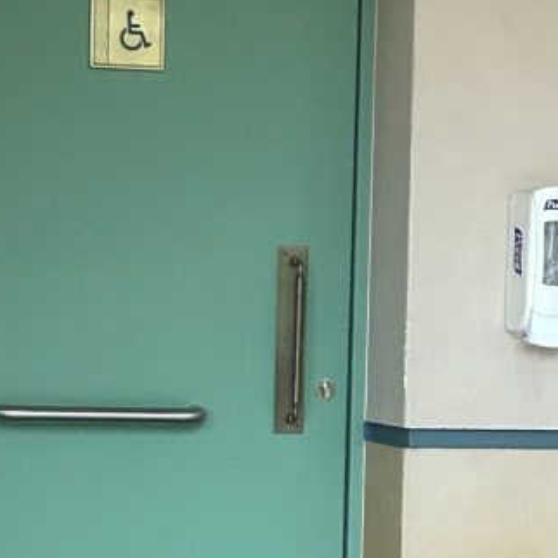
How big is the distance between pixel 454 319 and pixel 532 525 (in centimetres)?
48

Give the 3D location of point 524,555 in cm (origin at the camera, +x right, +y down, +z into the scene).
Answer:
(53, 59, 436)

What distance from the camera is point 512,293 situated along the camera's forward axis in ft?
14.1

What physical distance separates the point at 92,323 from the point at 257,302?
36 cm

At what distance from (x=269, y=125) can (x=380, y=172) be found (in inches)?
10.4

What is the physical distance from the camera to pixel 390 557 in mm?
4313

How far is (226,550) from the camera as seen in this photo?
4394 millimetres

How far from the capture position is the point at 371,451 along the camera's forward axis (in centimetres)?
445

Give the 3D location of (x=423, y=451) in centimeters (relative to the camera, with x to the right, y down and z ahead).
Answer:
(30, 36, 427)

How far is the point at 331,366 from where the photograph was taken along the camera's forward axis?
446cm

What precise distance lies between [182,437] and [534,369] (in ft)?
2.52

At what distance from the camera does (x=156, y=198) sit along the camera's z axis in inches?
172

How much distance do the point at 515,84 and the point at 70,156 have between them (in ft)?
3.15

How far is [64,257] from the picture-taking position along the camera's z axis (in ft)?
14.2

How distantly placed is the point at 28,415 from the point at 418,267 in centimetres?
87

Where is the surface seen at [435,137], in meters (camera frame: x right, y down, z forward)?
(0.33, -0.30, 4.28)

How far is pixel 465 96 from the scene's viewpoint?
14.1ft

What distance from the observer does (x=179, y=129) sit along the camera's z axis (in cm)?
437
